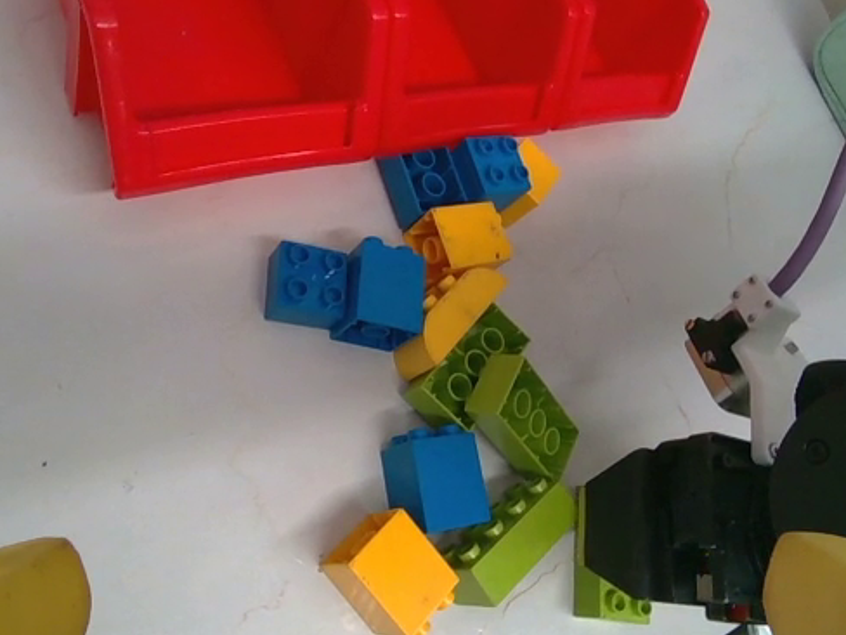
Discarding the one that sits lower in the picture, which of the blue lego at (430, 467) or the blue brick at (387, 276) is kept?

the blue brick

If the picture loses rows of pixels from its bottom, does the orange-yellow studded plastic brick at (387, 569) outlast the blue lego at (430, 467)?

no

